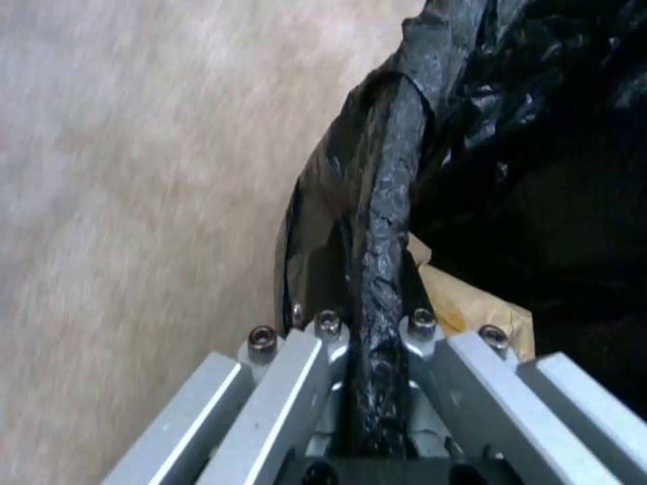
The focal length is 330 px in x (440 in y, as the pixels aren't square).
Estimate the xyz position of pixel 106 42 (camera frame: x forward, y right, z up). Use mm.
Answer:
(341, -227, 155)

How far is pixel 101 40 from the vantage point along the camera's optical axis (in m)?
0.339

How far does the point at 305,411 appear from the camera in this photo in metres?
0.074

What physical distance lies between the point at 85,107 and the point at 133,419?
0.224 metres

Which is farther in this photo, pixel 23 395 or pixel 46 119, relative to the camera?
pixel 46 119

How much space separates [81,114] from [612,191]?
16.47 inches

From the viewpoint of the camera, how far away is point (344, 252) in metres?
0.115

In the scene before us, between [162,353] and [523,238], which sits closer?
[523,238]

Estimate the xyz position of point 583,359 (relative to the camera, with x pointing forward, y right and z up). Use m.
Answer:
(0.209, 0.166, -0.057)

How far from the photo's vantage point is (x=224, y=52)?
0.413 metres

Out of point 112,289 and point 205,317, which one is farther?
point 205,317

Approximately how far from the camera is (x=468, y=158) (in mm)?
191

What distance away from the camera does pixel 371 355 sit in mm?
87

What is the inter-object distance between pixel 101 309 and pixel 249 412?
10.86 inches

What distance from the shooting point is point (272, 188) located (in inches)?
15.56

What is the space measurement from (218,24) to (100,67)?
0.148 m

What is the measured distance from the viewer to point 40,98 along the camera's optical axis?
0.297 m

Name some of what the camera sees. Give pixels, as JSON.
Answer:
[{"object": "crumpled tan paper bag", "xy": [466, 304]}]
